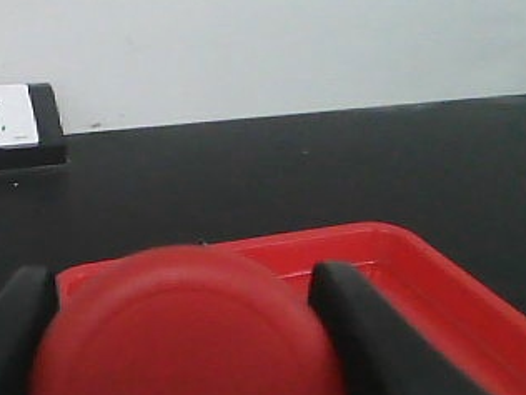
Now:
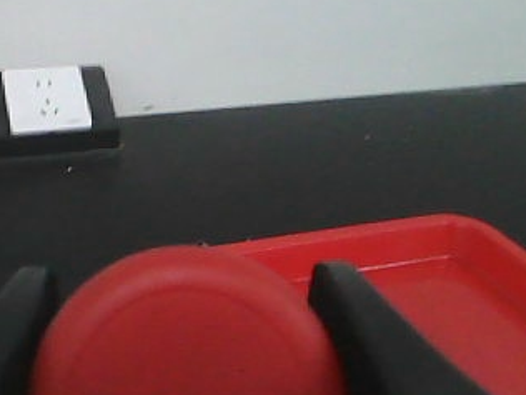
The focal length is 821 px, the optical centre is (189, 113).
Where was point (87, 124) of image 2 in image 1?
[34, 140]
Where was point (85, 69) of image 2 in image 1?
[33, 86]
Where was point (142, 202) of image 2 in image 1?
[86, 215]
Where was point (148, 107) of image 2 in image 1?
[96, 124]
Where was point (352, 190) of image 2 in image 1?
[287, 202]
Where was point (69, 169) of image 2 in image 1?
[16, 184]
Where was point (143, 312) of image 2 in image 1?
on the gripper
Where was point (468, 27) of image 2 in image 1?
[400, 47]
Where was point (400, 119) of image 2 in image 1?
[335, 134]
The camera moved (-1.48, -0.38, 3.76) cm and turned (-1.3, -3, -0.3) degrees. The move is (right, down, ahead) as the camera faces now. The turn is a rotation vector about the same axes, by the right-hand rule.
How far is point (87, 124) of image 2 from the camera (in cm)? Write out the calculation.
Match in image 1: (34, 140)
Lens distortion: small
Corrected for the turn = (34, 140) rotated by (1.3, 3, 0.3) degrees = (78, 121)
Disparity in x = 78 - 87 = -9 px, too small to triangulate
Depth by eye ≈ 87.7 cm
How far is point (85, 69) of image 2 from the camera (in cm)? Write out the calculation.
Match in image 1: (33, 86)
Lens distortion: small
Corrected for the turn = (33, 86) rotated by (1.3, 3, 0.3) degrees = (77, 67)
Disparity in x = 77 - 85 = -8 px, too small to triangulate
Depth by eye ≈ 92.7 cm
